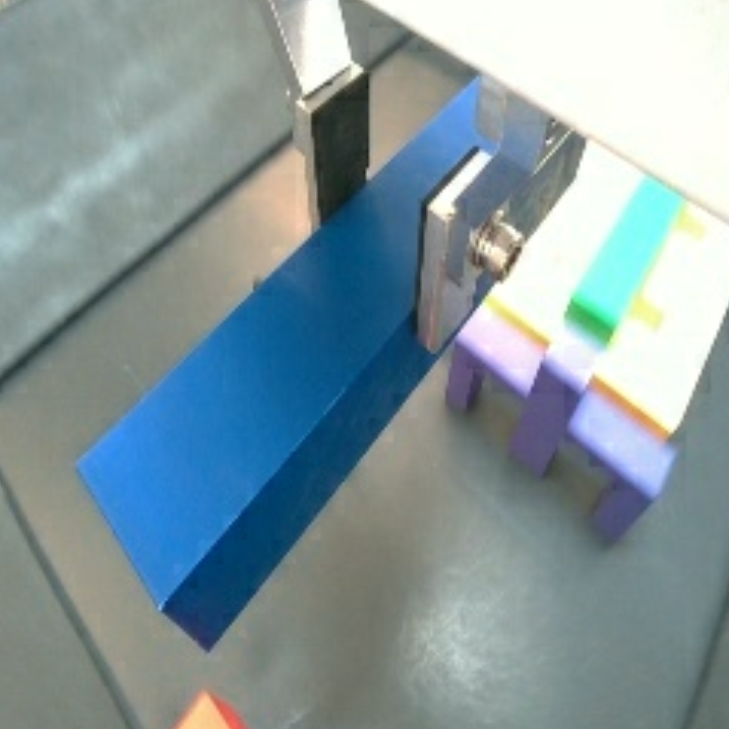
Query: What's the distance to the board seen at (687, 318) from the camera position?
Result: 15.0 in
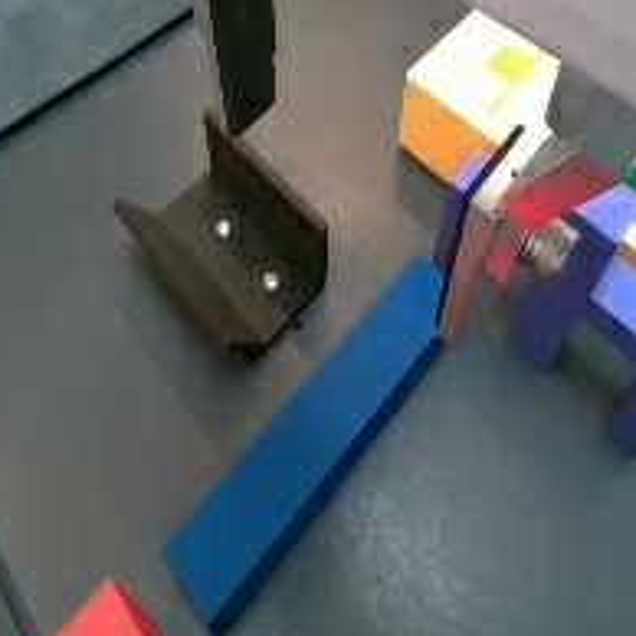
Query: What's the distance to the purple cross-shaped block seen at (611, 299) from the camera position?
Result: 10.7 in
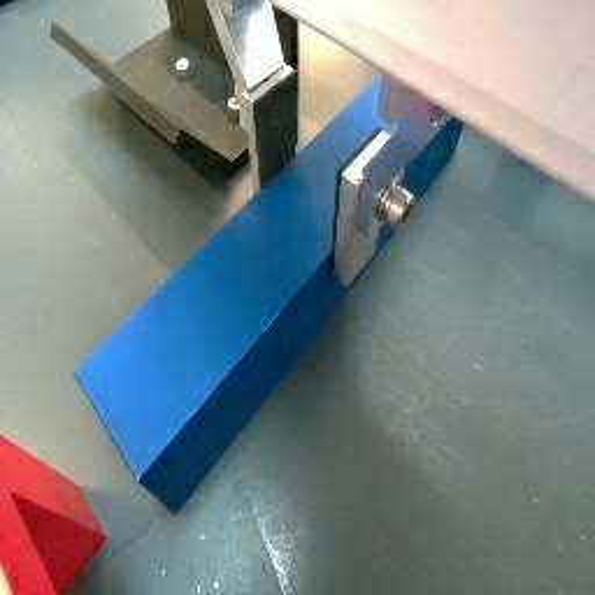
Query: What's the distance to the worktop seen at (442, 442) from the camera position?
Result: 5.4 in
